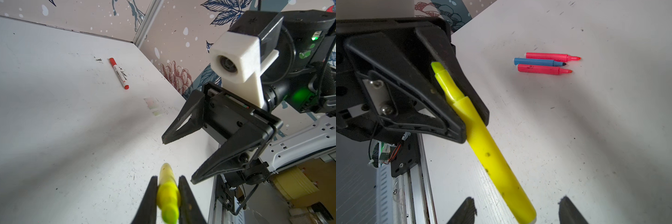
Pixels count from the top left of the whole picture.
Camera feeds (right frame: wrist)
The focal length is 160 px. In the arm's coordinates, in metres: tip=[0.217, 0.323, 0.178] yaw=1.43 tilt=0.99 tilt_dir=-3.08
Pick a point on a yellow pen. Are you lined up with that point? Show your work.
Yellow pen: pixel (494, 161)
Spot straight below the gripper: (515, 204)
Error right in the image ~ -0.009 m
Error up in the image ~ 0.022 m
Image right, in the arm's axes = (cos(yaw), sin(yaw)) = (cos(1.43), sin(1.43)) = (0.140, 0.990)
Image up, in the arm's axes = (-sin(yaw), cos(yaw)) = (-0.990, 0.140)
Move = error right * image right + error up * image up = -0.009 * (0.140, 0.990) + 0.022 * (-0.990, 0.140) = (-0.023, -0.006) m
Target = tip + move = (0.217, 0.323) + (-0.023, -0.006) = (0.194, 0.317) m
Distance to move = sqrt((-0.023)**2 + (-0.006)**2) = 0.024 m
Lined up (within 0.02 m)? 0.024 >= 0.02, so no
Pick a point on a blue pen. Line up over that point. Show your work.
Blue pen: pixel (536, 62)
Spot straight below the gripper: (515, 204)
Error right in the image ~ 0.001 m
Error up in the image ~ 0.256 m
Image right, in the arm's axes = (cos(yaw), sin(yaw)) = (cos(1.43), sin(1.43)) = (0.140, 0.990)
Image up, in the arm's axes = (-sin(yaw), cos(yaw)) = (-0.990, 0.140)
Move = error right * image right + error up * image up = 0.001 * (0.140, 0.990) + 0.256 * (-0.990, 0.140) = (-0.253, 0.037) m
Target = tip + move = (0.217, 0.323) + (-0.253, 0.037) = (-0.036, 0.360) m
Distance to move = sqrt((-0.253)**2 + 0.037**2) = 0.256 m
Lined up already (within 0.02 m)? 0.256 >= 0.02, so no
